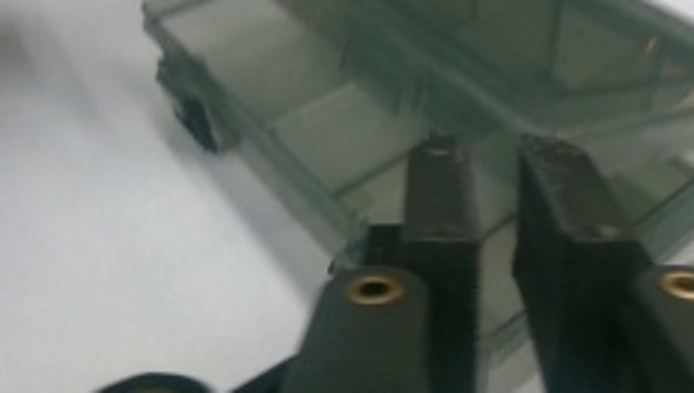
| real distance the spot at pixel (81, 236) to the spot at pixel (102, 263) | 1.6 cm |
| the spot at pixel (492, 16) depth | 24.5 cm |
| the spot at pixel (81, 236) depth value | 23.6 cm |
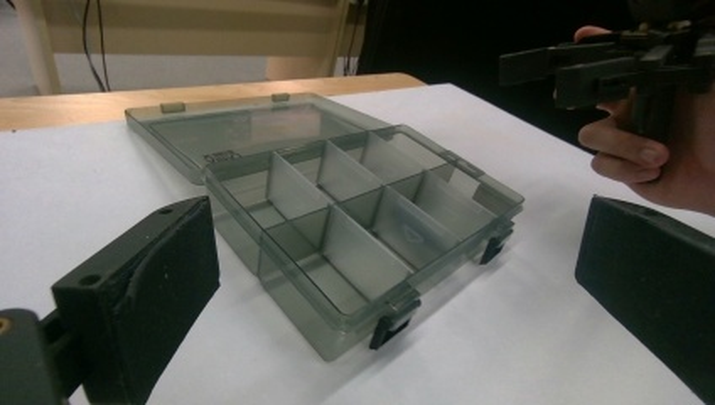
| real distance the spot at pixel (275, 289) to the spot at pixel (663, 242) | 16.6 cm |
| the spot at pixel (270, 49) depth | 167.1 cm |
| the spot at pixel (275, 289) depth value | 19.6 cm |
